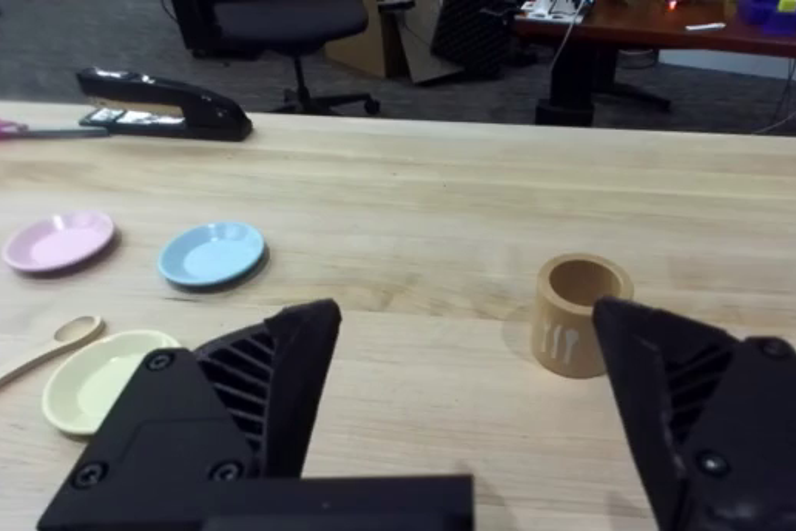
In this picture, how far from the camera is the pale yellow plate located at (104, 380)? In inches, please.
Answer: 13.9
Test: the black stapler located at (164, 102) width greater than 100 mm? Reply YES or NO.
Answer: NO
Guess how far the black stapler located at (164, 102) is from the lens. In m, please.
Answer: 0.596
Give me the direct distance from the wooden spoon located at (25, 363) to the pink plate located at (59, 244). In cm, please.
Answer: 13.3
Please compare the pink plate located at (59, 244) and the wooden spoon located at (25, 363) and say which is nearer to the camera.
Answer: wooden spoon
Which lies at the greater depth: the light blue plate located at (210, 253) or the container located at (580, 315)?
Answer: light blue plate
